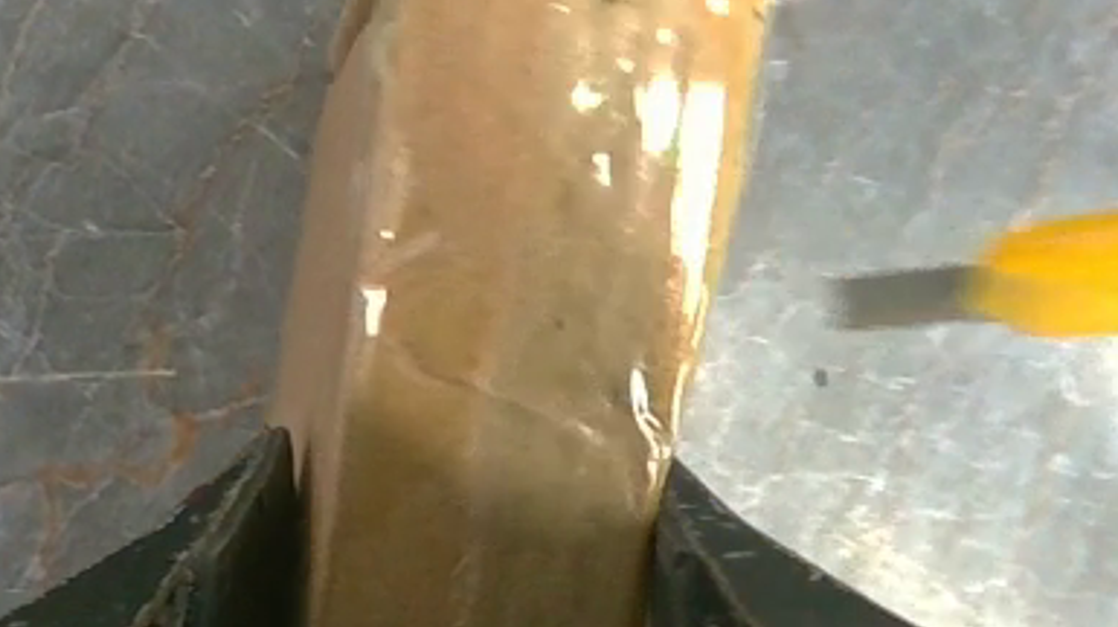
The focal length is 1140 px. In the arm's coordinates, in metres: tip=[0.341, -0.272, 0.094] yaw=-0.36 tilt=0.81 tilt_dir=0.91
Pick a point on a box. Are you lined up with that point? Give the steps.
Box: pixel (524, 195)
Where the gripper would land if lowered straight down: (450, 464)
Error right in the picture ≈ -0.002 m
Error up in the picture ≈ 0.034 m
Picture right, in the arm's axes = (cos(yaw), sin(yaw)) = (cos(-0.36), sin(-0.36)) = (0.936, -0.352)
Picture up, in the arm's axes = (-sin(yaw), cos(yaw)) = (0.352, 0.936)
Move = error right · picture right + error up · picture up = -0.002 · (0.936, -0.352) + 0.034 · (0.352, 0.936) = (0.010, 0.033) m
Target = tip + move = (0.341, -0.272) + (0.010, 0.033) = (0.351, -0.239) m
Distance to move = √(0.010² + 0.033²) = 0.034 m
Lined up (within 0.02 m)? 0.034 ≥ 0.02, so no
